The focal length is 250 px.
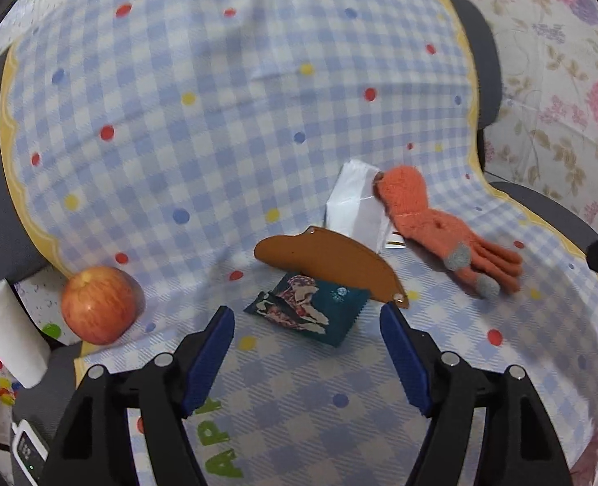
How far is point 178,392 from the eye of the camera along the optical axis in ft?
0.20

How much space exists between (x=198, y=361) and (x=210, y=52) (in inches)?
8.15

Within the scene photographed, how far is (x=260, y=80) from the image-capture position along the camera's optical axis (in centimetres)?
18.4

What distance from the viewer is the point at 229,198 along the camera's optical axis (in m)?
0.22

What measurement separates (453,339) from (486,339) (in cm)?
3.0

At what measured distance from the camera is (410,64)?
0.22 meters

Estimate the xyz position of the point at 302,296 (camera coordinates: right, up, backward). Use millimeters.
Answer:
(2, -36, -167)

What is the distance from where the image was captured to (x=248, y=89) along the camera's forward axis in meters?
0.18

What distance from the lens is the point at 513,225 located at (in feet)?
0.78

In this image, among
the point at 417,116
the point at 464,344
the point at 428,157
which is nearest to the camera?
the point at 464,344

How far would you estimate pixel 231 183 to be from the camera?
0.21 m

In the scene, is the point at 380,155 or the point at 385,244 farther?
the point at 380,155

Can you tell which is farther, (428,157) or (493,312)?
(428,157)

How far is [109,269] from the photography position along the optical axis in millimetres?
194

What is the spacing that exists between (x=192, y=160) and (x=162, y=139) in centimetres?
3.2

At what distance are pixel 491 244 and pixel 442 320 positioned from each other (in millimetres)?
118

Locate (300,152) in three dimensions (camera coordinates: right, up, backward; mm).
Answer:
(1, 88, -236)

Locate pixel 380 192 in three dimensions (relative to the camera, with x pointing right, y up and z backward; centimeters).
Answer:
(8.7, 5.4, -25.6)

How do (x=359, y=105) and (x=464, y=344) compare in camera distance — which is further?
(x=359, y=105)

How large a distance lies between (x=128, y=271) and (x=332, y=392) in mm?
224

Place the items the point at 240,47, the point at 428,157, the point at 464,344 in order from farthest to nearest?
1. the point at 428,157
2. the point at 240,47
3. the point at 464,344

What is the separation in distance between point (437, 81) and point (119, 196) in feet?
1.22

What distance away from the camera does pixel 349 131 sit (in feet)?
0.79
